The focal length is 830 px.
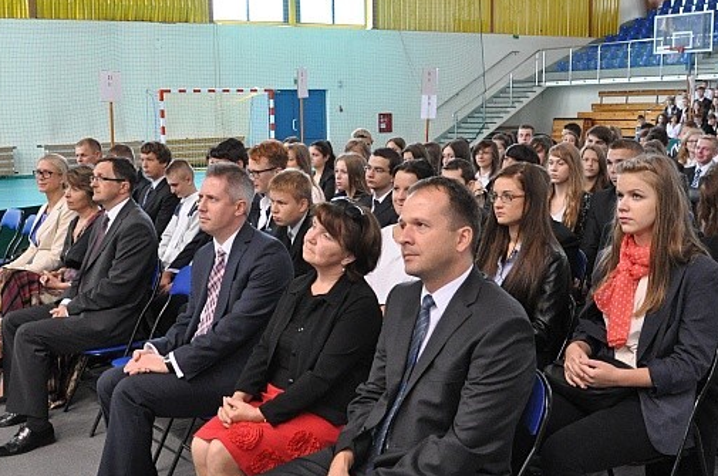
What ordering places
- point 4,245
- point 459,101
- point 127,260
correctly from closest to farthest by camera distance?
point 127,260, point 4,245, point 459,101

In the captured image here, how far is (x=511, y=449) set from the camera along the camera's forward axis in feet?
7.90

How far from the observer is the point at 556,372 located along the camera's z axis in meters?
3.25

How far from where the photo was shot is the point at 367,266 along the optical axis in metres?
3.08

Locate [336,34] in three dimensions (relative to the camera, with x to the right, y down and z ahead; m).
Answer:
(-0.55, -4.80, 19.65)

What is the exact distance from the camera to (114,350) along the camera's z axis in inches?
171

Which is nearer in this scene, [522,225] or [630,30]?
[522,225]

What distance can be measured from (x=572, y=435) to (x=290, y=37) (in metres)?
17.2

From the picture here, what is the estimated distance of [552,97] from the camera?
2347 cm

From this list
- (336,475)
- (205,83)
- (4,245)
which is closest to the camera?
(336,475)

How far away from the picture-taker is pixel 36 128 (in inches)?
656

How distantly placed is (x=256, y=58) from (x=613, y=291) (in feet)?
53.9

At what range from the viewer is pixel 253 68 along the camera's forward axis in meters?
18.7

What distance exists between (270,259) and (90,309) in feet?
4.55

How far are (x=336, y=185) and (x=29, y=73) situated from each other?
11728 mm

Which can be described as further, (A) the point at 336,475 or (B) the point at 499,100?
(B) the point at 499,100

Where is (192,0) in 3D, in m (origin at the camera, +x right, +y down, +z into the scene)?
(-3.61, -5.14, 17.84)

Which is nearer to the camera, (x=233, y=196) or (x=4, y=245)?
(x=233, y=196)

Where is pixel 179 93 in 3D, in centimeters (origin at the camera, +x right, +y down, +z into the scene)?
(-385, -311, 1762)

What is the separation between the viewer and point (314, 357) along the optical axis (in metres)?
2.95

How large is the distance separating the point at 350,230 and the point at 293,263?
0.96m

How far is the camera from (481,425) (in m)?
2.28

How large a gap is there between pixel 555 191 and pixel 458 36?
1728cm
